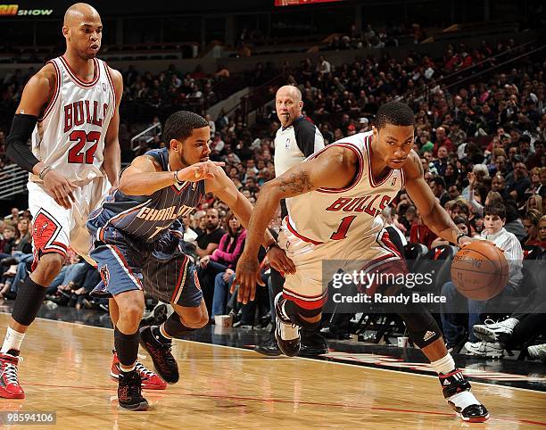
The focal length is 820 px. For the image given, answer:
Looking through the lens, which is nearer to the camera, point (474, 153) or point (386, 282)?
point (386, 282)

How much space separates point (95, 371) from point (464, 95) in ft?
37.3

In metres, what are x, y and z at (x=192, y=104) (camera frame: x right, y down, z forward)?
(-2.18, -2.98, 22.23)

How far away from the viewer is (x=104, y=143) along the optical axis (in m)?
5.09

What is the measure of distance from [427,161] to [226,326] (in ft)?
13.9

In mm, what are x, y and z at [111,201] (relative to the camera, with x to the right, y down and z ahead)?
(-894, -77, 4570)

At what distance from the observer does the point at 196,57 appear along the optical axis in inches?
1040

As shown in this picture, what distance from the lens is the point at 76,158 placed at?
190 inches

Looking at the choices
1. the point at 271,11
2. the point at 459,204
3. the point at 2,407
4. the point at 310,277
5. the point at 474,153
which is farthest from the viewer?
the point at 271,11

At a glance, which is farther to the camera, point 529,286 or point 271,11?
point 271,11

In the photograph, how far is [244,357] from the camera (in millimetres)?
6691

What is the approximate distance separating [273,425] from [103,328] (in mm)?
5496

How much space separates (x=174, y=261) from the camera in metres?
4.64

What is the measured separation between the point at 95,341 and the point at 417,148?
7.25 metres

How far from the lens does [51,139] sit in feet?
15.6

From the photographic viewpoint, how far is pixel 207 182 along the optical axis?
4441 millimetres

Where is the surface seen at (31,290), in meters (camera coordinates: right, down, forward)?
(-1.32, 0.41, 4.52)

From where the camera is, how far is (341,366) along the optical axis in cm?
623

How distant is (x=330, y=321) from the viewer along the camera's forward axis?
26.9ft

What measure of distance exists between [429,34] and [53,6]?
11.5 m

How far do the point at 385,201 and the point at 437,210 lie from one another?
0.29 meters

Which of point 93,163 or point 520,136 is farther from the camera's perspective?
point 520,136

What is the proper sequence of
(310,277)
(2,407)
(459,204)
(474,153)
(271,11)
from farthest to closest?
(271,11), (474,153), (459,204), (310,277), (2,407)
